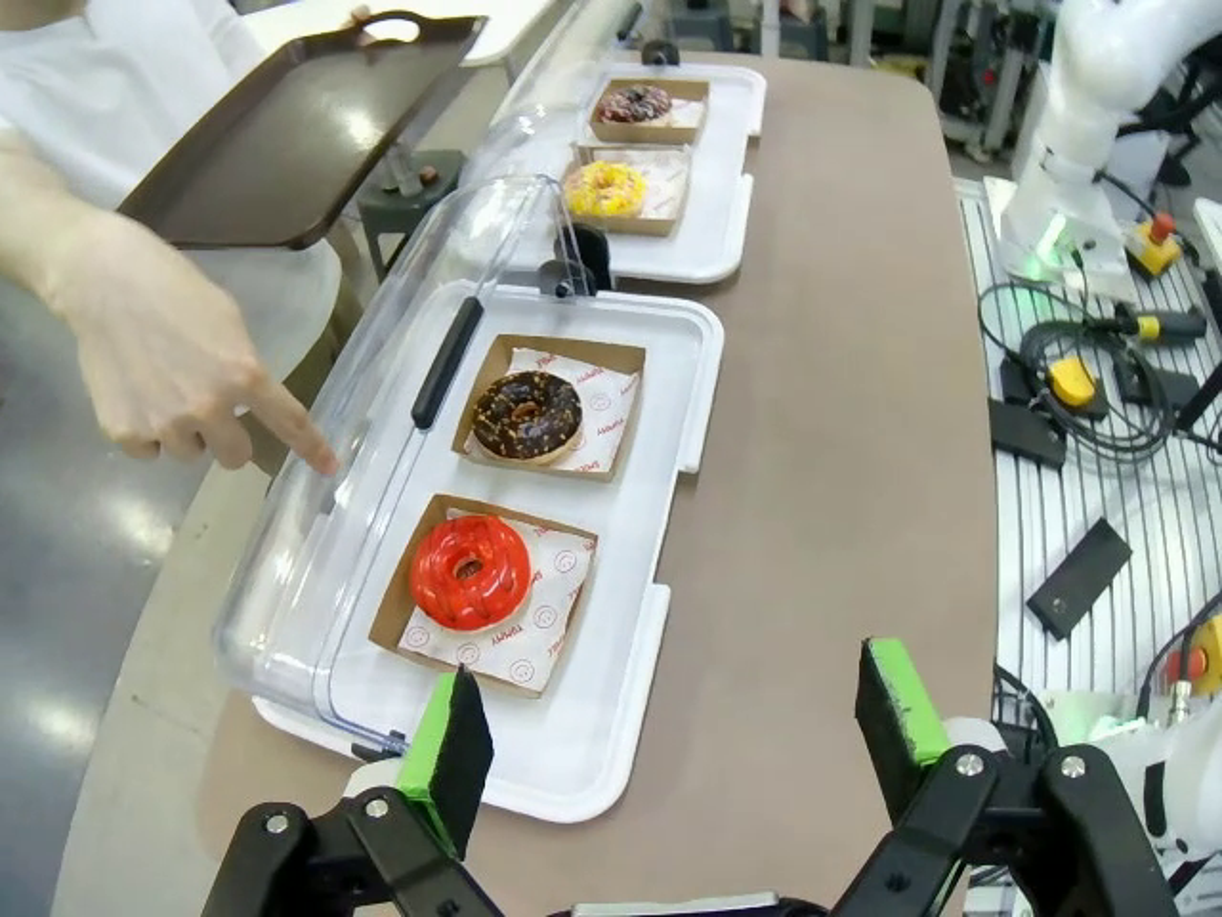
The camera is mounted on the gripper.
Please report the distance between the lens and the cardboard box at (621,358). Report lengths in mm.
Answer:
about 607 millimeters
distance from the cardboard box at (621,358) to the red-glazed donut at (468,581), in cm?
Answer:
about 24.1 centimeters
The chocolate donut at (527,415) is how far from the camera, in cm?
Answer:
about 57.2 centimeters
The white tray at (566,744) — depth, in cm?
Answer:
about 45.4 centimeters
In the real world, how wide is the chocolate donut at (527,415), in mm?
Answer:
about 89 millimeters
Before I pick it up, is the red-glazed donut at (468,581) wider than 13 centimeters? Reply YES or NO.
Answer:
NO
